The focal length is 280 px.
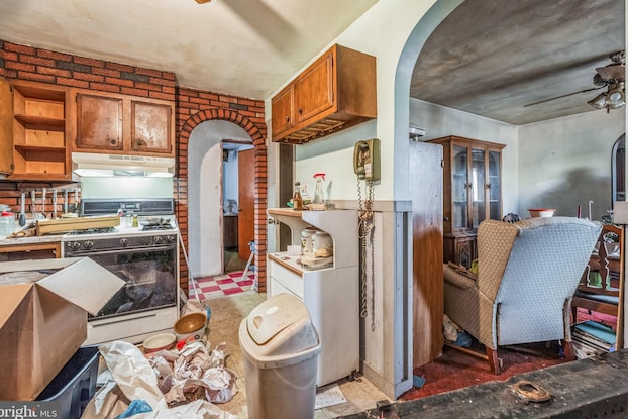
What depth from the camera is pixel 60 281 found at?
982 millimetres

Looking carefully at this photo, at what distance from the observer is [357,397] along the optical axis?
1.72 m

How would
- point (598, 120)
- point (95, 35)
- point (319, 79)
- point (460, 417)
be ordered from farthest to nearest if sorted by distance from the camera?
point (598, 120), point (95, 35), point (319, 79), point (460, 417)

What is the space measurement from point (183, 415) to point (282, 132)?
2017mm

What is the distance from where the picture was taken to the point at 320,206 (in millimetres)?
2068

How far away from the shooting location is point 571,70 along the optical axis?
2.92 meters

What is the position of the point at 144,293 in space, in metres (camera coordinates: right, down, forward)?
(-1.46, 0.72, 2.39)

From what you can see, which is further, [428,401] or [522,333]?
[522,333]

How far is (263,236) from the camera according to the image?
3.66m

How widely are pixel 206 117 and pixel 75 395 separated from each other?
287 cm

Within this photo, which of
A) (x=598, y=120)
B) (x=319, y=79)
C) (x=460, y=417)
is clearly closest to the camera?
(x=460, y=417)

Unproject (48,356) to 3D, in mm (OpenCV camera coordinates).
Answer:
(-983, 547, 1031)

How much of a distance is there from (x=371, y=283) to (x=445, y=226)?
2.27m

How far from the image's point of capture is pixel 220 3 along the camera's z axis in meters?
1.83

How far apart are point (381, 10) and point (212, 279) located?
12.7 feet

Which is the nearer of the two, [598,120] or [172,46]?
[172,46]

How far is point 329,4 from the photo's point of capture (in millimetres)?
1847

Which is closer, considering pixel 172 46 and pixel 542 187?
pixel 172 46

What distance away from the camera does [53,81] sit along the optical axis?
2.48 meters

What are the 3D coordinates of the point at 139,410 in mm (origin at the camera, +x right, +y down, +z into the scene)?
(-820, 946, 1310)

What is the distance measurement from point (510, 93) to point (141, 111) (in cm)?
427

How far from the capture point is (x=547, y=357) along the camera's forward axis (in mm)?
2129

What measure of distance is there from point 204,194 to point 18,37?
2.40m
